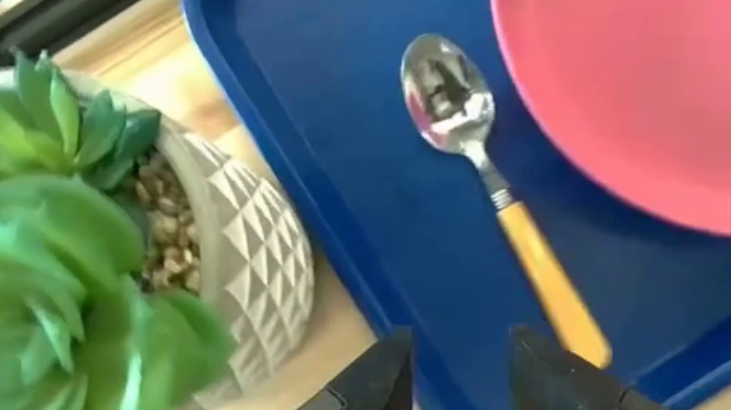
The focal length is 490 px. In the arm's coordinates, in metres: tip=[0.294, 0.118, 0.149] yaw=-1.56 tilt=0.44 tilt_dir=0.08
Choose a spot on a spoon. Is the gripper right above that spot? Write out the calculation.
Spoon: pixel (450, 102)
Where the gripper would land: (451, 327)
Offset right in the picture: about -0.001 m
Offset up in the picture: about 0.116 m
Picture right, in the arm's axes = (cos(yaw), sin(yaw)) = (cos(-1.56), sin(-1.56)) = (0.011, -1.000)
Picture up, in the arm's axes = (-sin(yaw), cos(yaw)) = (1.000, 0.011)
Move = offset right * picture right + offset up * picture up = -0.001 * (0.011, -1.000) + 0.116 * (1.000, 0.011) = (0.116, 0.002) m
Target = tip + move = (0.294, 0.118) + (0.116, 0.002) = (0.410, 0.120) m
Length of the move = sqrt(0.116^2 + 0.002^2) = 0.116 m
Lined up (within 0.02 m)? 0.116 >= 0.02, so no
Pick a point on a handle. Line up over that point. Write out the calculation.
Handle: pixel (575, 325)
Where the gripper would land: (451, 327)
Offset right in the picture: about 0.064 m
Offset up in the picture: about 0.000 m
Picture right, in the arm's axes = (cos(yaw), sin(yaw)) = (cos(-1.56), sin(-1.56)) = (0.011, -1.000)
Picture up, in the arm's axes = (-sin(yaw), cos(yaw)) = (1.000, 0.011)
Move = offset right * picture right + offset up * picture up = 0.064 * (0.011, -1.000) + 0.000 * (1.000, 0.011) = (0.001, -0.064) m
Target = tip + move = (0.294, 0.118) + (0.001, -0.064) = (0.295, 0.054) m
Length of the move = sqrt(0.001^2 + (-0.064)^2) = 0.064 m
Lined up to begin with (within 0.02 m)? 0.064 >= 0.02, so no
